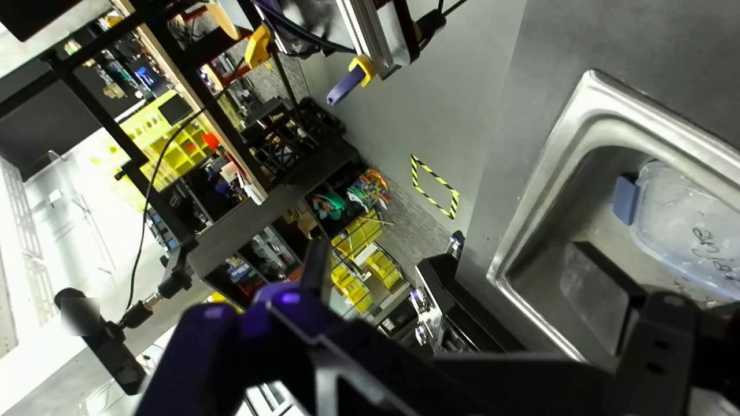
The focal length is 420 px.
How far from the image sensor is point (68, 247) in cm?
572.2

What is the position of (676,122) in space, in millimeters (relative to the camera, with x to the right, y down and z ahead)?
(207, -58, 287)

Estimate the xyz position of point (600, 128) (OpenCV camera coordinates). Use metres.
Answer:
(0.185, -0.064, 0.341)

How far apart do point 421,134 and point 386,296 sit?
363.3cm

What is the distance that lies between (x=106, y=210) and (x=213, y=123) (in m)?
3.728

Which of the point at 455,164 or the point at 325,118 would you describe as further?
the point at 325,118

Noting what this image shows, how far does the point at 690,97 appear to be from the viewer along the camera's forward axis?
0.273 meters

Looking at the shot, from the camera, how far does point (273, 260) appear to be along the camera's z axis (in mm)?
4270

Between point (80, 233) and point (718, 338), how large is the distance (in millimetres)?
6989

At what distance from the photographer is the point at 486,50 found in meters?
1.702

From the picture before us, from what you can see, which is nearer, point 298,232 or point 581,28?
point 581,28

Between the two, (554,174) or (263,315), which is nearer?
(263,315)

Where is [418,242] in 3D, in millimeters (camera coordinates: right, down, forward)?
(502, 363, 4415)

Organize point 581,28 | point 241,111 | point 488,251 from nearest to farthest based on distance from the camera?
point 581,28, point 488,251, point 241,111

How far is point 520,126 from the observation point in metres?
0.425

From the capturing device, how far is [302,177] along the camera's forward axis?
12.869 ft

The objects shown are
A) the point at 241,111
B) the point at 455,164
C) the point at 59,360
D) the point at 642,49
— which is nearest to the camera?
the point at 642,49

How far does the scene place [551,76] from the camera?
0.350m

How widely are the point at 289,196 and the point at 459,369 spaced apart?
12.664 ft

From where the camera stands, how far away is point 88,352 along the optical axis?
12.536 ft

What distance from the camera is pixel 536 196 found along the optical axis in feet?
1.589

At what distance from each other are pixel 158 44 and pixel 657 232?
116.24 inches

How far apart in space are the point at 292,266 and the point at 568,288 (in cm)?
445.4
